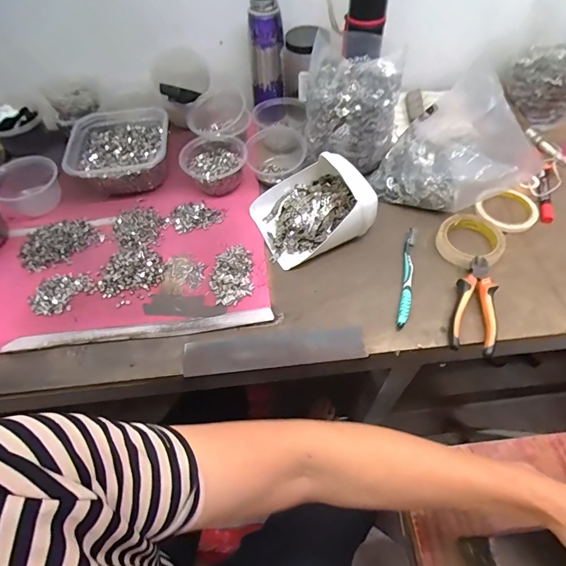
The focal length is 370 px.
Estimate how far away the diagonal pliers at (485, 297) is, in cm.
53.3
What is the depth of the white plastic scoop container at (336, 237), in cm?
60.6
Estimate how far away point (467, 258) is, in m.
0.59
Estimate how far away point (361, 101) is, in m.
0.57
